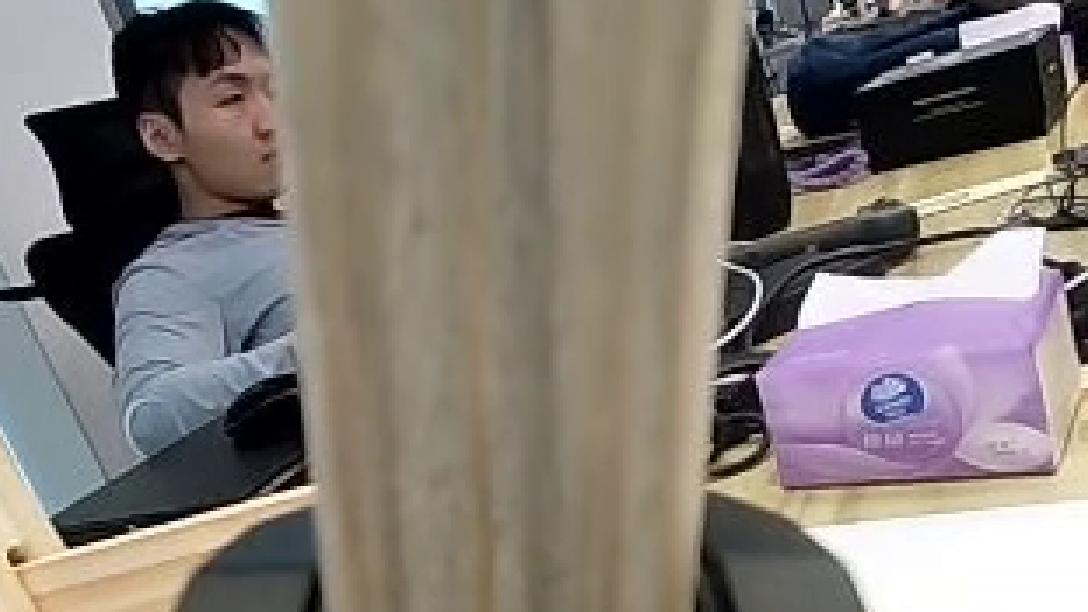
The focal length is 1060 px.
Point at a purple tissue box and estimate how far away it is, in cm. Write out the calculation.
Location: (935, 389)
Opposite edges: (905, 308), (941, 478)
Size in pixels = sqrt((941 - 905)**2 + (478 - 308)**2) = 174 px
Actual size ~ 7.6 cm
Depth = focal length * actual size / size in pixels = 1060 * 7.6 / 174 = 46.3 cm
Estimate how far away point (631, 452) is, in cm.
6.5
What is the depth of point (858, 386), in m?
0.47
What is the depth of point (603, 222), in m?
0.06
